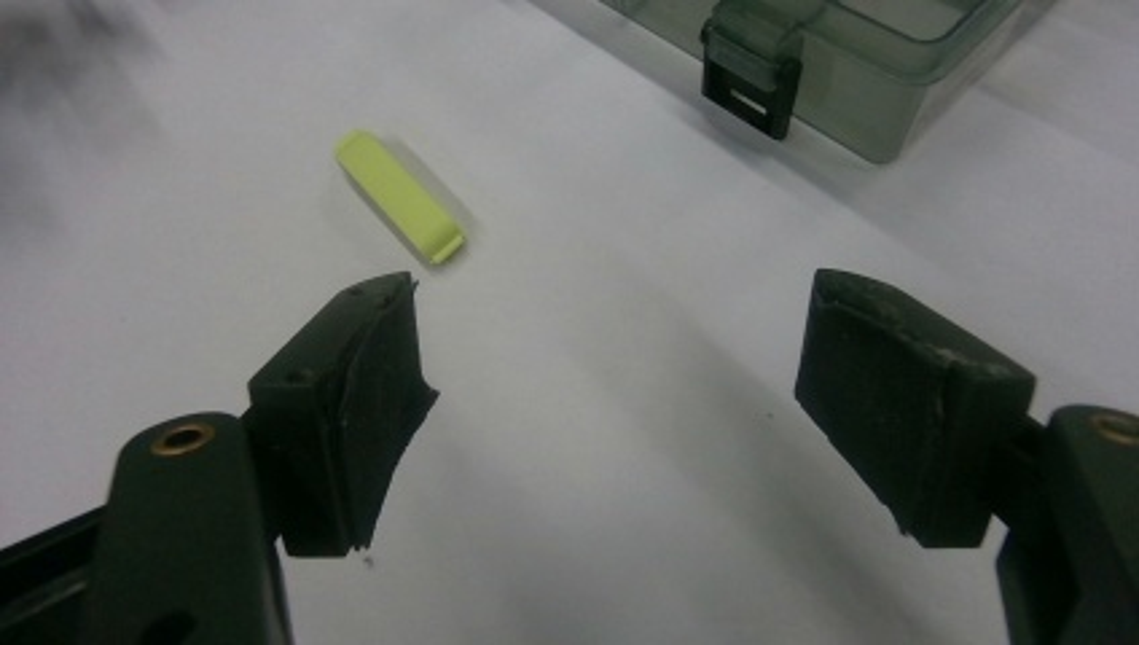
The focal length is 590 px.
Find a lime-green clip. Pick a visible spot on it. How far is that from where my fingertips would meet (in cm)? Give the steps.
Where the fingertips would meet: pixel (614, 356), depth ≈ 11.2 cm
Lime-green clip: pixel (401, 197), depth ≈ 17.1 cm
Forward = object depth - fingertip depth = 17.1 - 11.2 = 5.9 cm
Right of the fingertips ≈ -5.8 cm
Down from the fingertips ≈ -4.3 cm
Total distance = sqrt(forward^2 + right^2 + down^2) = sqrt(5.9^2 + (-5.8)^2 + (-4.3)^2) = 9.3 cm
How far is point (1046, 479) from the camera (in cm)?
6.4
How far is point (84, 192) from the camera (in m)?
0.23
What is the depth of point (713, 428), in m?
0.14
